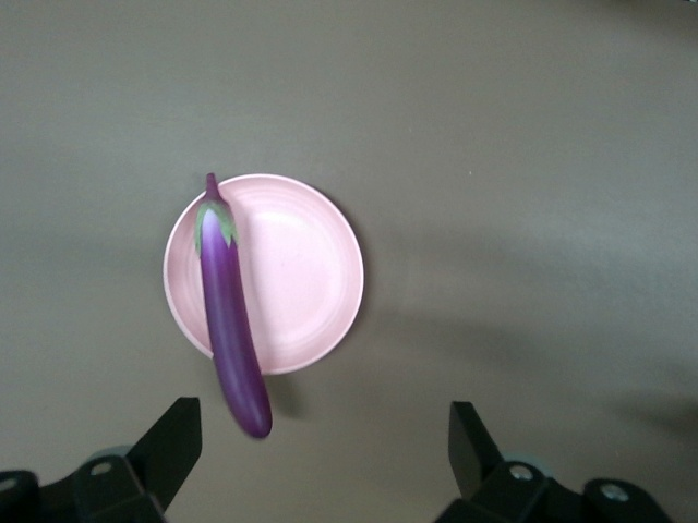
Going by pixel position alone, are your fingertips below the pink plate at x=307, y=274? yes
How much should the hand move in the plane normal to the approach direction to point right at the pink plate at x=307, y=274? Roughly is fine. left: 36 mm; up: 31 mm
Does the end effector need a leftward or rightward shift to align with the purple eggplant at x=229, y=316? left
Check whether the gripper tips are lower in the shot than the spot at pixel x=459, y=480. no
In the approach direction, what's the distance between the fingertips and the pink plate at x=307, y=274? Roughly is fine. 270 mm
